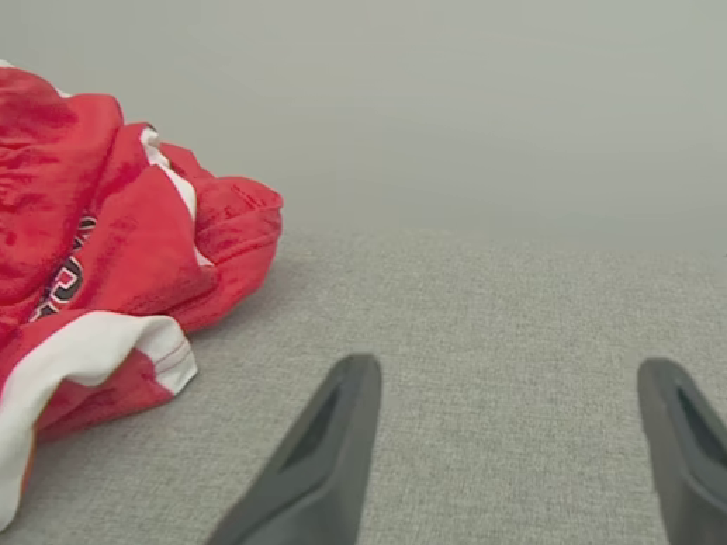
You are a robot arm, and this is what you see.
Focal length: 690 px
Between pixel x=179, y=413 and pixel x=575, y=48, the one that lies farther from the camera is pixel x=575, y=48.
Between pixel x=120, y=207 and pixel x=346, y=56, the one that lies farther from the camera is pixel x=346, y=56.
Between pixel x=644, y=10 and pixel x=369, y=207, the one that lies farther from the camera is pixel x=369, y=207.
